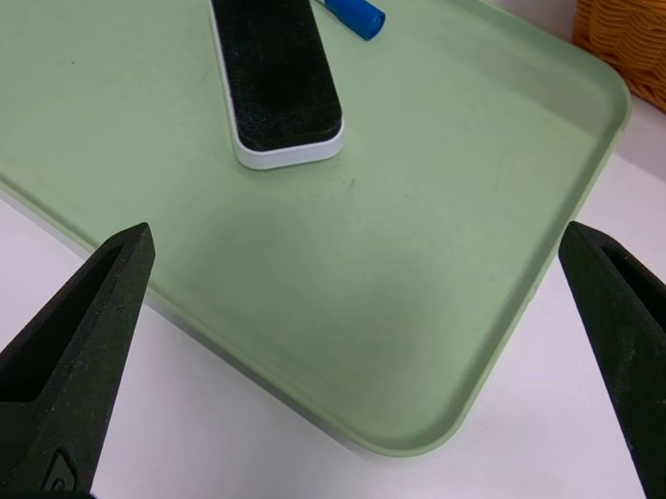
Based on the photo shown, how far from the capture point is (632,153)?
32.0 centimetres

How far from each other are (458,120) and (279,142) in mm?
113

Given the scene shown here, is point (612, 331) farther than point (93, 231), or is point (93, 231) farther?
point (93, 231)

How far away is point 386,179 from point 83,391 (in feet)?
0.774

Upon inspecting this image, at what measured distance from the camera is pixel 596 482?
0.804 ft

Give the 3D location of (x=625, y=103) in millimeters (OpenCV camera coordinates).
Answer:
(169, -84, 317)

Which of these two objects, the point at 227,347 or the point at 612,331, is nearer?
the point at 612,331

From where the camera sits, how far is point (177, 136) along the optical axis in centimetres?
30.0

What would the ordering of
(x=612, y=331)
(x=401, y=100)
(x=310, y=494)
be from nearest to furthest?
(x=612, y=331) < (x=310, y=494) < (x=401, y=100)

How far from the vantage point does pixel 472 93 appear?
32.5cm

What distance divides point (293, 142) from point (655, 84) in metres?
0.218

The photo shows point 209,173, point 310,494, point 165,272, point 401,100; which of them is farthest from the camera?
point 401,100

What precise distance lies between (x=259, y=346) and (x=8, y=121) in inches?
7.71

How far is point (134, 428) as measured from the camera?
239mm

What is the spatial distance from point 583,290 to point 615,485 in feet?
0.609

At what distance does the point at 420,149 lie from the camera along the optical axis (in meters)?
0.307

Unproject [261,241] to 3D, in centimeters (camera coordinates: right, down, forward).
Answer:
(-3.8, -0.4, 27.8)

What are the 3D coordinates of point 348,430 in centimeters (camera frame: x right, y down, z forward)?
(0.7, 8.1, 23.8)

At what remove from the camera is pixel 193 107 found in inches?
12.11

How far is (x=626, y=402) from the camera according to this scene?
0.299 feet

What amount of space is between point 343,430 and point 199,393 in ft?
0.229

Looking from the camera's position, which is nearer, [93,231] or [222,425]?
[222,425]

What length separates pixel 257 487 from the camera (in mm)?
234
